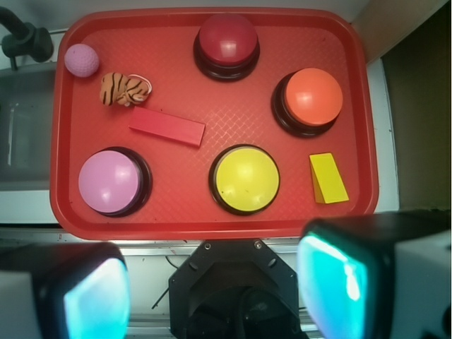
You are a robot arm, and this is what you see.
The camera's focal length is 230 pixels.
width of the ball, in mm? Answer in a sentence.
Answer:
I'd put it at 40mm.
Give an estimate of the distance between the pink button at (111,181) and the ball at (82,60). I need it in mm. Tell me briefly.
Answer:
roughly 150mm
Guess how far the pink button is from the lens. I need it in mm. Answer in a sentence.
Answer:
I'd say 257mm.
